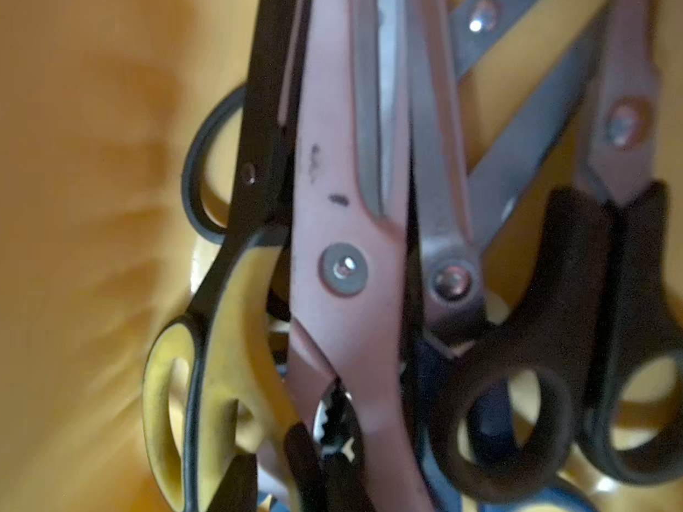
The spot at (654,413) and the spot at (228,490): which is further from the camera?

the spot at (654,413)

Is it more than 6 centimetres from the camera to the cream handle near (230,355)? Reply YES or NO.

YES

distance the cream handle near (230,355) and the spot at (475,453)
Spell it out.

six centimetres

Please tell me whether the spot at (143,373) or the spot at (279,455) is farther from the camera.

the spot at (143,373)

